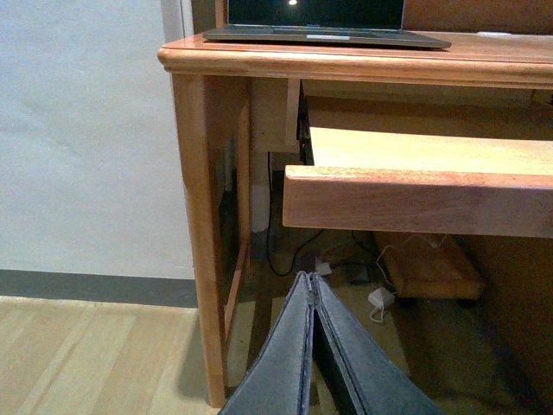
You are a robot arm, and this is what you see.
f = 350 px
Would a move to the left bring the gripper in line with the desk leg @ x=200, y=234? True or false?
true
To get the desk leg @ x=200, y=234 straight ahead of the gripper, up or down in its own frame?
down
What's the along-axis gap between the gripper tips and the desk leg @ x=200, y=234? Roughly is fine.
around 14 in
